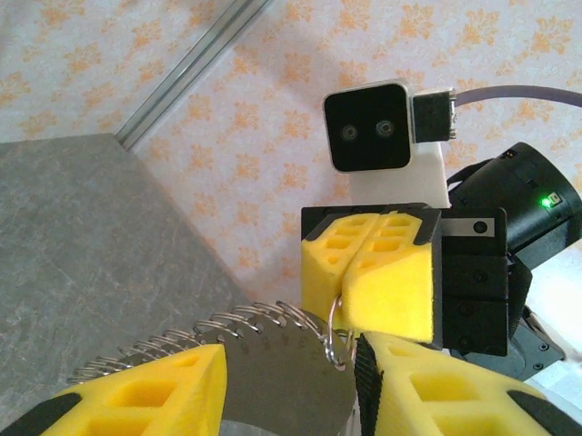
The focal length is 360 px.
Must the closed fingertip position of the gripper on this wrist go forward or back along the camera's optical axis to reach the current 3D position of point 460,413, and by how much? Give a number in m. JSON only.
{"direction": "back", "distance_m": 0.036}

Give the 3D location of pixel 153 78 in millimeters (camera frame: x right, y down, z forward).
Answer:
(-231, -243, 615)

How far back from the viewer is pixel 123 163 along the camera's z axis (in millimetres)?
653

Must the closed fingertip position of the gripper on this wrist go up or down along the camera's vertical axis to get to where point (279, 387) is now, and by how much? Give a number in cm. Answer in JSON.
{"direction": "down", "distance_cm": 2.1}

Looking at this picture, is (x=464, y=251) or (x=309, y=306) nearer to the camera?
(x=309, y=306)

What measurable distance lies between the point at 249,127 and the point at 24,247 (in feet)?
1.303

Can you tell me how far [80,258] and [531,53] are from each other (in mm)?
701

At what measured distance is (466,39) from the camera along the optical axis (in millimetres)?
536

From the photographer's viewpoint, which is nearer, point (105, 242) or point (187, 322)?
point (105, 242)

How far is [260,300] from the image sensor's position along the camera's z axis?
2.488 ft

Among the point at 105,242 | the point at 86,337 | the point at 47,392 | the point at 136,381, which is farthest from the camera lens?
the point at 105,242

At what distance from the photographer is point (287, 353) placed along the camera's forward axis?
117mm

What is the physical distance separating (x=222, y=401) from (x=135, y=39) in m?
0.537

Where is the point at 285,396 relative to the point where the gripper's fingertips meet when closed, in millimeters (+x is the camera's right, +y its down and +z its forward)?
(-1, 24, 24)

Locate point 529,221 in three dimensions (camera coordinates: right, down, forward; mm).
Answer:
(149, 1, 217)

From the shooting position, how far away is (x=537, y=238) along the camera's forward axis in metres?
0.225

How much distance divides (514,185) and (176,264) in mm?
518

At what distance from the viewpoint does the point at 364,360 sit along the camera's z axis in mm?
83

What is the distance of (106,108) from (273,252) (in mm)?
393

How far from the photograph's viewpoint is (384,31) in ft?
1.842

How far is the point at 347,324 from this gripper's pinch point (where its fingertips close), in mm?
24

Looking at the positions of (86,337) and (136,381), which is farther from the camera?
(86,337)

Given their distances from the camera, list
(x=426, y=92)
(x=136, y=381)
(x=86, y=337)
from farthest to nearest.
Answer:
(x=86, y=337), (x=426, y=92), (x=136, y=381)

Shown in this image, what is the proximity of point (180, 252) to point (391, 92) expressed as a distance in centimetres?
53.7

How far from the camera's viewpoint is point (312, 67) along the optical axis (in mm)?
603

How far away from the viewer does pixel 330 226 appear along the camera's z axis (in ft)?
0.509

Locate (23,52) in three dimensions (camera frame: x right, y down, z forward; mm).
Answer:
(-287, -182, 386)
